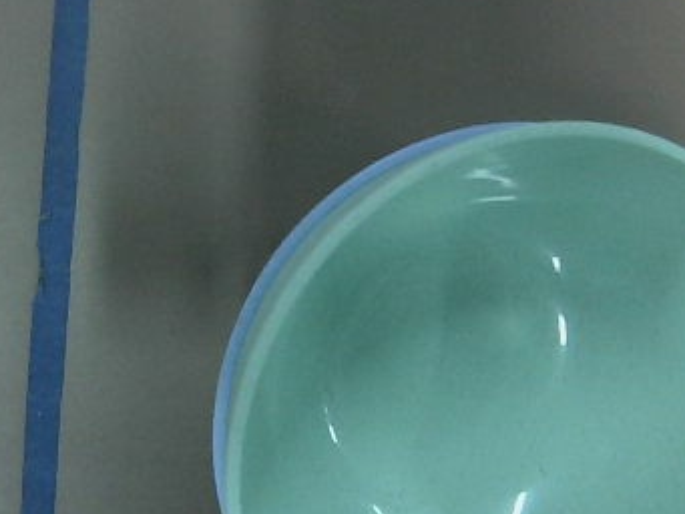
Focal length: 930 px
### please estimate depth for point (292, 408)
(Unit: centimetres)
Its depth is about 27.0 cm.

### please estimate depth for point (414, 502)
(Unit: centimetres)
Its depth is about 28.9 cm.

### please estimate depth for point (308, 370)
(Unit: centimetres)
Its depth is about 27.3 cm.

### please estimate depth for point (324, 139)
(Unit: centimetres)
Its depth is about 28.3 cm.

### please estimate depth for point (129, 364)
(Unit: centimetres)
Its depth is about 27.9 cm.

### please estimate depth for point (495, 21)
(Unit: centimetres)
Its depth is about 29.0 cm.

